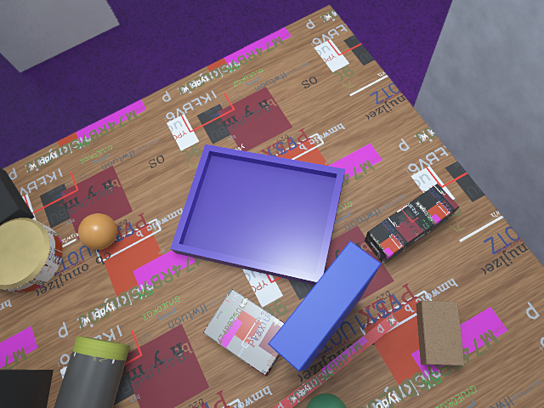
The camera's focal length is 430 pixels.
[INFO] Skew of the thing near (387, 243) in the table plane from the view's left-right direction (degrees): 34
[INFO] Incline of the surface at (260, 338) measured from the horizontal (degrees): 0
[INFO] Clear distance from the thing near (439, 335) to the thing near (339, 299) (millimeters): 60
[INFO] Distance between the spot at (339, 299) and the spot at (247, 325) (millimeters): 185
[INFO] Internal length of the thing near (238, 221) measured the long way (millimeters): 160
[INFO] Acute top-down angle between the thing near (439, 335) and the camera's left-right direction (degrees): 88
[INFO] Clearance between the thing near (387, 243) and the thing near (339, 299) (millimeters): 49
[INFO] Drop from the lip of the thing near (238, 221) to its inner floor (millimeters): 13
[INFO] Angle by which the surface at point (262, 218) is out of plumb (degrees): 90
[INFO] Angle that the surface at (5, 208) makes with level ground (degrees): 0
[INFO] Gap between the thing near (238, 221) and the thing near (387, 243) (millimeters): 37
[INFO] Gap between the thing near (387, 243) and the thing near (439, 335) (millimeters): 53
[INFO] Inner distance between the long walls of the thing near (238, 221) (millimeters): 122
